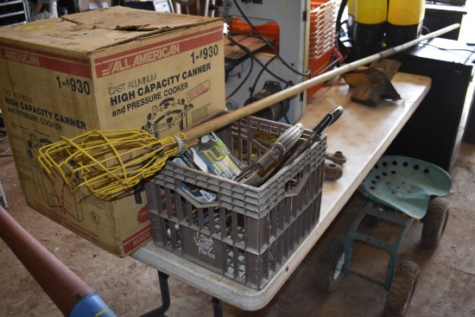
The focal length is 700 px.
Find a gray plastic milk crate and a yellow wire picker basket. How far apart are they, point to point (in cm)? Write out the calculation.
Gray plastic milk crate: pixel (240, 208), depth ≈ 154.7 cm
Yellow wire picker basket: pixel (109, 158), depth ≈ 148.5 cm
Offset in the image plane ≈ 30.0 cm
Depth offset = 154.7 − 148.5 = 6.2 cm
Distance = √(offset in the image plane² + depth offset²) = √(30.0² + 6.2²) = 30.6 cm
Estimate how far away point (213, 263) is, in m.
1.67
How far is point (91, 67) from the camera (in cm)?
151.3
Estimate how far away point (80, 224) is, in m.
1.75
